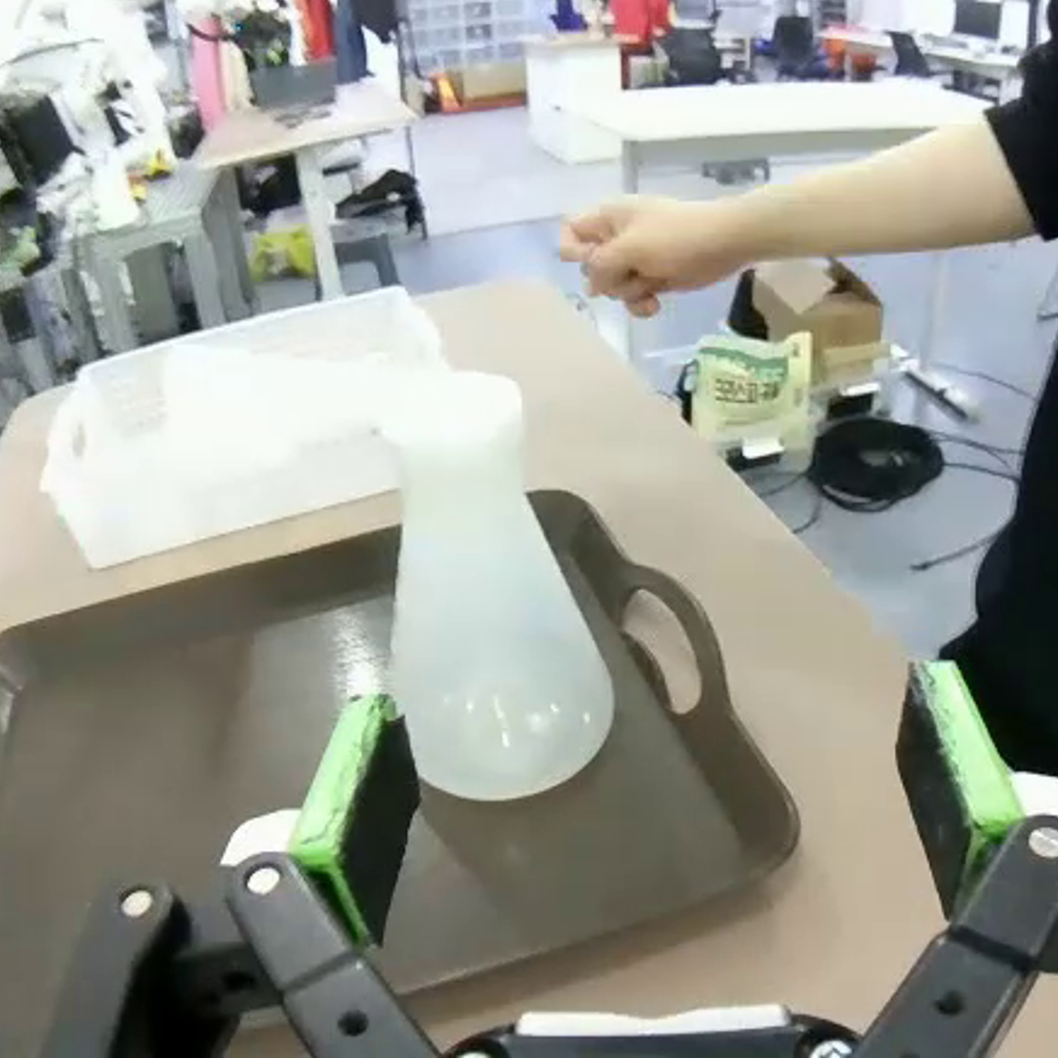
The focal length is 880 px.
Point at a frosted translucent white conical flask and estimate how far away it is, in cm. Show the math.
Pixel: (501, 675)
Opposite edges: (396, 613), (558, 562)
Size in the image = sqrt((558 - 396)^2 + (613 - 562)^2) = 170 px
True size ≈ 6.7 cm
Depth = focal length * true size / size in the image = 880 * 6.7 / 170 = 34.7 cm
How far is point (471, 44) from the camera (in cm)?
551.8
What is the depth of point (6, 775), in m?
0.362
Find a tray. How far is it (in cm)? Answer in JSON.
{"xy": [139, 724], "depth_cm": 39.9}
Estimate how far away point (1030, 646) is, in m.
0.404
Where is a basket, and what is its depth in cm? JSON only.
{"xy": [134, 498], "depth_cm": 49.8}
